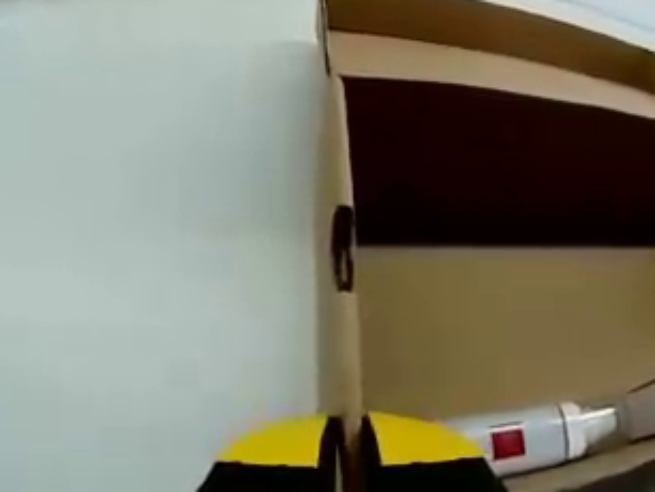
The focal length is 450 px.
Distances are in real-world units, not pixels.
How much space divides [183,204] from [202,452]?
0.425 feet

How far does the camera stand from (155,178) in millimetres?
244

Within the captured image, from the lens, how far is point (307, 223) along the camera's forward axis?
238 millimetres

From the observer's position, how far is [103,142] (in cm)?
25.4

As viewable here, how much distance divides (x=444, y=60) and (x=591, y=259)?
15.6 centimetres

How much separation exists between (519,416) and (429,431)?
9.8cm

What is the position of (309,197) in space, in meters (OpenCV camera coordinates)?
(-0.010, -0.026, 0.247)

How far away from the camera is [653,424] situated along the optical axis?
0.16 metres

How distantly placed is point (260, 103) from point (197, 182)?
0.07 metres

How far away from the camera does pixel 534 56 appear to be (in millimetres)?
308

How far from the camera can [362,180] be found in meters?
0.21

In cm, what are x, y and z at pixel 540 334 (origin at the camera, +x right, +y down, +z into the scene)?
(11.0, 4.8, 21.4)

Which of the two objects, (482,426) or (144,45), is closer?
(482,426)

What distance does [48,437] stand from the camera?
0.17 meters

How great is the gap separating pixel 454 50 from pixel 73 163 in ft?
0.88

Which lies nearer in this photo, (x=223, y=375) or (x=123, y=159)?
(x=223, y=375)

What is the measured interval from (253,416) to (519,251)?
0.539 ft

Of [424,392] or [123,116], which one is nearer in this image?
[424,392]

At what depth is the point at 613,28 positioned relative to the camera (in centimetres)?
40.4

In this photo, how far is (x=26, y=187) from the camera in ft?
0.77

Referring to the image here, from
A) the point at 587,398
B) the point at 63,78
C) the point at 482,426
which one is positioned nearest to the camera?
the point at 482,426

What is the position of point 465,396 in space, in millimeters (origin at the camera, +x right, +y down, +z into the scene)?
(63, 71, 196)

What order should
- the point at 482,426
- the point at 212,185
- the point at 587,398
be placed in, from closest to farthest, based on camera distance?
1. the point at 482,426
2. the point at 587,398
3. the point at 212,185
